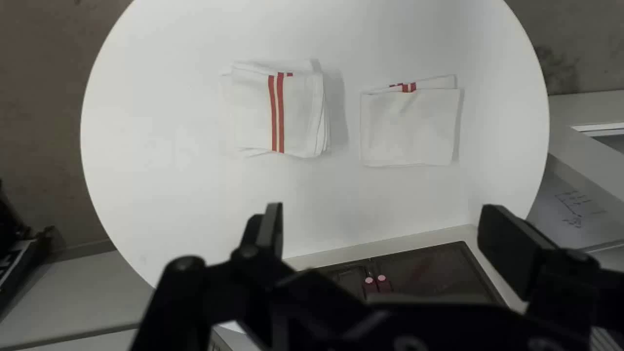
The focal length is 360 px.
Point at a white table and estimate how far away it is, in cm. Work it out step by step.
Location: (170, 171)
Endpoints: (80, 127), (546, 157)
Size in the image = √((546 - 80)² + (157 - 127)²) = 467 px
Actual size ≈ 89.8 cm
Depth = focal length × actual size / size in the image = 360 × 89.8 / 467 = 69.2 cm
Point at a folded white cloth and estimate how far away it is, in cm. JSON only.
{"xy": [409, 128], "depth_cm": 65.4}
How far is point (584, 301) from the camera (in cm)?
8.9
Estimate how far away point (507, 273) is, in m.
0.139
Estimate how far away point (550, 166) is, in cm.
102.2
